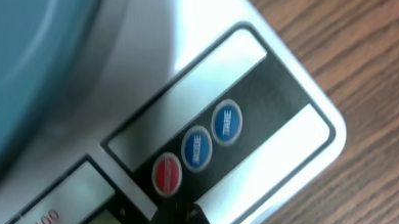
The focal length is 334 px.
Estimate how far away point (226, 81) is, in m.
0.119
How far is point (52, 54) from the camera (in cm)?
10.7
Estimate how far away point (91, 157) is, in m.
0.118
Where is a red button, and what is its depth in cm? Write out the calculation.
Position in the image: (165, 175)
Opposite edges: (153, 175), (181, 175)
Size in pixels = 181 - 153 = 28 px
Real size: about 1.0 cm
Depth = focal length * real size / size in pixels = 334 * 1.0 / 28 = 11.9 cm
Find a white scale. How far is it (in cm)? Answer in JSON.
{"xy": [265, 50], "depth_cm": 11.8}
